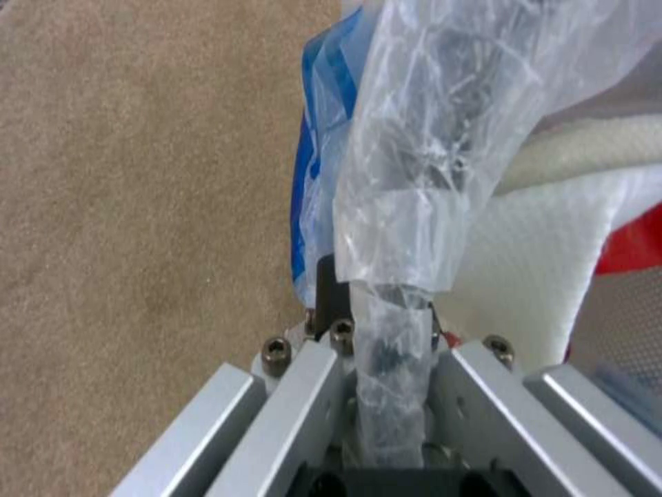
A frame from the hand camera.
> distance camera the plastic liner near (407, 207)
(Unit: cm)
9.5 centimeters
> distance camera point (458, 224)
(Unit: cm)
9.8 centimeters
> distance camera point (523, 423)
(Unit: cm)
6.8 centimeters
